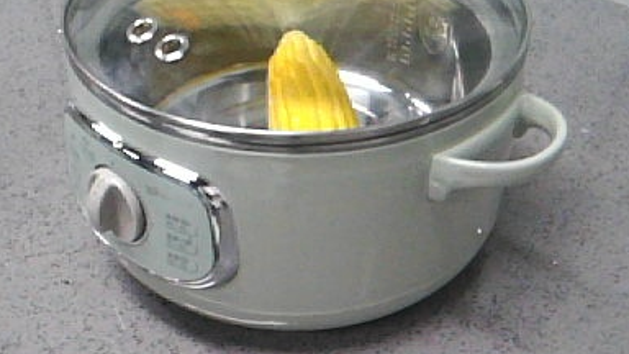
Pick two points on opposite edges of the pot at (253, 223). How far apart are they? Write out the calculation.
Physical size ≈ 23.7 cm
Edge pixels: (66, 123), (560, 115)
Size in the image = √((560 − 66)² + (123 − 115)²) = 494 px
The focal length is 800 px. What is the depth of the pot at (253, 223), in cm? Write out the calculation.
Distance from the camera = focal length × physical size ÷ size in the image = 800 × 23.7 ÷ 494 = 38.4 cm
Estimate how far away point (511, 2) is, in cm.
41.6
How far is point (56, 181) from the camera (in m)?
0.54
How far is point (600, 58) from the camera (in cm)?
64.6
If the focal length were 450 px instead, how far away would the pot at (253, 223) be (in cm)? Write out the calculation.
Distance from the camera = focal length × physical size ÷ size in the image = 450 × 23.7 ÷ 494 = 21.6 cm
